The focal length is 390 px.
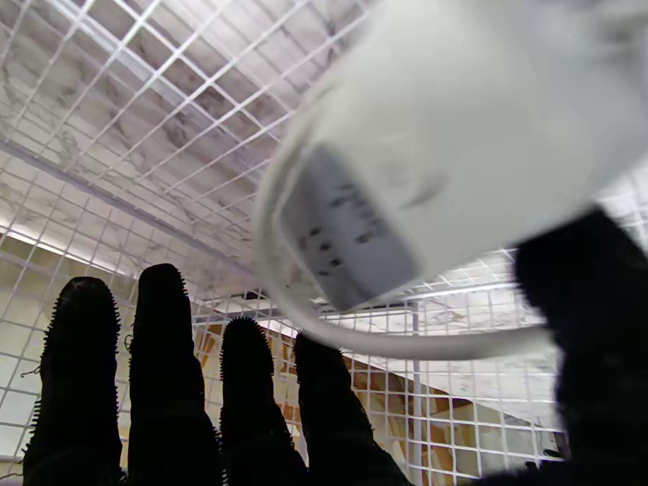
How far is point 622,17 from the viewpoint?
0.123m

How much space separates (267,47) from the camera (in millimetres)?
139

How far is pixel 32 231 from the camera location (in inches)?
12.17

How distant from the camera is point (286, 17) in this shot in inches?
5.06

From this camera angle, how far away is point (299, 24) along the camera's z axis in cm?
13.1

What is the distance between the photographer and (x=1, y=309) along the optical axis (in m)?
0.460

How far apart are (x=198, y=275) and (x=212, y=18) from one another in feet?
0.881

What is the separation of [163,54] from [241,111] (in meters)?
0.039

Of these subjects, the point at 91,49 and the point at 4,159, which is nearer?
the point at 91,49

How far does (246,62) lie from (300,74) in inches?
0.84

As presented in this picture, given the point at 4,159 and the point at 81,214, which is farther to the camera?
the point at 81,214

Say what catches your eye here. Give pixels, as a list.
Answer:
- power strip (447, 150)

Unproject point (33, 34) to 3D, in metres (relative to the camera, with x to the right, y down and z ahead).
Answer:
(-0.115, -0.083, 0.138)

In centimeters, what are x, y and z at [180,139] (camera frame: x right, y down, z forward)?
(-7.3, -5.3, 18.8)

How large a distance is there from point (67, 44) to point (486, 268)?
0.273 metres

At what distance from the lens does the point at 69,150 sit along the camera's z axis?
20.3 cm

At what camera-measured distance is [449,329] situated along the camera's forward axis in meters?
0.414

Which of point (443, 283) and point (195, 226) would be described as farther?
point (443, 283)
